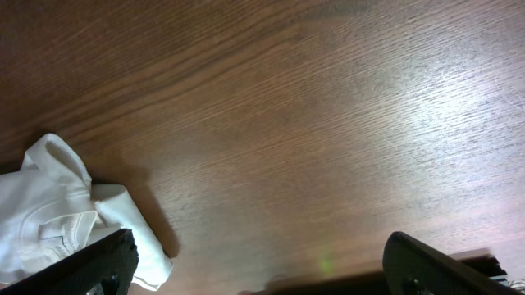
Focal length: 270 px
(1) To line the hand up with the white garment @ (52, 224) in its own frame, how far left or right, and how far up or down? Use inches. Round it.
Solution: left 8 inches / down 4 inches
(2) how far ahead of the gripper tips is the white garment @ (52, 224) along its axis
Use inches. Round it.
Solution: 5 inches
